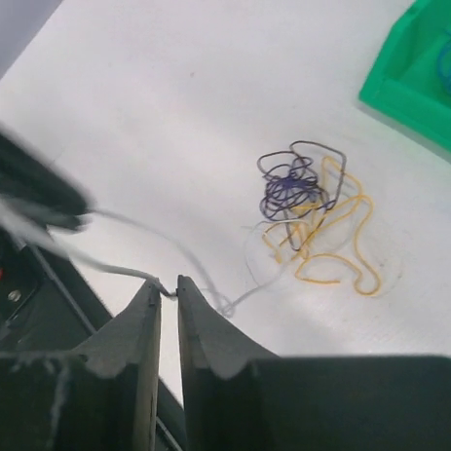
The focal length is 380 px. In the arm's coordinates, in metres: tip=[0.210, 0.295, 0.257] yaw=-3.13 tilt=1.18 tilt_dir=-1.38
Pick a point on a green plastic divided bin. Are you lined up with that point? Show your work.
Green plastic divided bin: pixel (402, 88)
Where the gripper would land if lowered straight down: (271, 317)
Offset right in the picture ≈ 0.131 m
Offset up in the picture ≈ 0.184 m
Picture right, in the arm's axes = (cos(yaw), sin(yaw)) = (cos(-3.13), sin(-3.13)) = (-1.000, -0.012)
Picture up, in the arm's axes = (-sin(yaw), cos(yaw)) = (0.012, -1.000)
Move = offset right × picture right + offset up × picture up = 0.131 × (-1.000, -0.012) + 0.184 × (0.012, -1.000) = (-0.129, -0.186) m
Target = tip + move = (0.210, 0.295) + (-0.129, -0.186) = (0.081, 0.109) m
Length of the move = √((-0.129)² + (-0.186)²) = 0.226 m
Lined up (within 0.02 m)? 0.226 ≥ 0.02, so no
